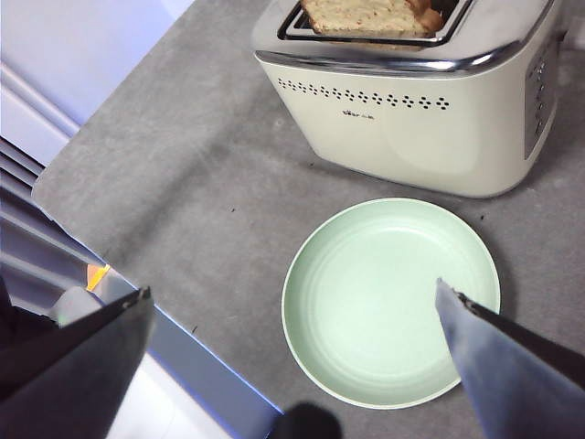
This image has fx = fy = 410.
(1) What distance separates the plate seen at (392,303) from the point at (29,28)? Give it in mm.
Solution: 1278
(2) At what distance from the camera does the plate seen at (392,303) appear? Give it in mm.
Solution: 391
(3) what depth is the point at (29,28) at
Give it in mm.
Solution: 1141
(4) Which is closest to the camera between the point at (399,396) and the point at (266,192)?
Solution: point at (399,396)
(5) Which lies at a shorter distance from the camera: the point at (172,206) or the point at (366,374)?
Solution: point at (366,374)
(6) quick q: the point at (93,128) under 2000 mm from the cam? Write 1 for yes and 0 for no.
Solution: 1
